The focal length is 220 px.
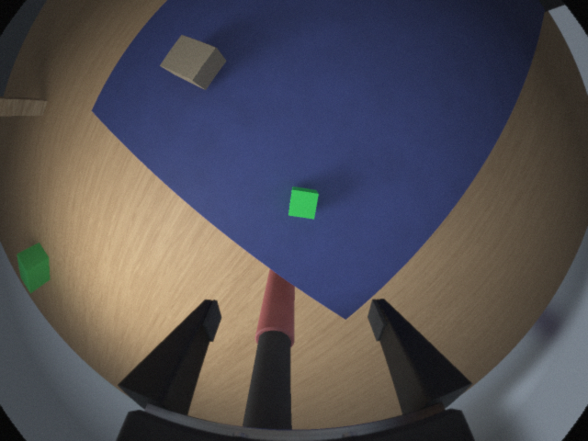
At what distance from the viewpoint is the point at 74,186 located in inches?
40.84

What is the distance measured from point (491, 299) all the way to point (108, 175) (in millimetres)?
3231

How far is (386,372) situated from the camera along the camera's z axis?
1.508m

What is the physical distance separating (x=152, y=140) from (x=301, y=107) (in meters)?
0.287

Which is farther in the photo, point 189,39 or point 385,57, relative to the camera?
point 385,57

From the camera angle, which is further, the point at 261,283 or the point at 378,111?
the point at 261,283

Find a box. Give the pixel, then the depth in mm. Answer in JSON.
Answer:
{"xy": [194, 61], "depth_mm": 245}

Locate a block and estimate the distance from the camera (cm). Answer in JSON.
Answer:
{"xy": [303, 202], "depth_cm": 32.5}

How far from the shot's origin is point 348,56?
0.291 metres

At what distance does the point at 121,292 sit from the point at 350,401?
2.430 meters

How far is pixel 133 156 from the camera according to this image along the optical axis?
1.000 metres

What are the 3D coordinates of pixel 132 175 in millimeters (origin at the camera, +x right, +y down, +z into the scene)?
(-975, -275, 1031)

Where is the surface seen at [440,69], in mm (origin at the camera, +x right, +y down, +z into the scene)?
(293, -302, 285)

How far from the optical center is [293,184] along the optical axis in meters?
0.357

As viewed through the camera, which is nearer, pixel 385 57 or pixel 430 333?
pixel 385 57

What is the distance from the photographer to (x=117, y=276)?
1239mm

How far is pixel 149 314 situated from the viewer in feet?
4.364

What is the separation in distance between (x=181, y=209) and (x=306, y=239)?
966mm

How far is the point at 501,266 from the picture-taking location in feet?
3.978
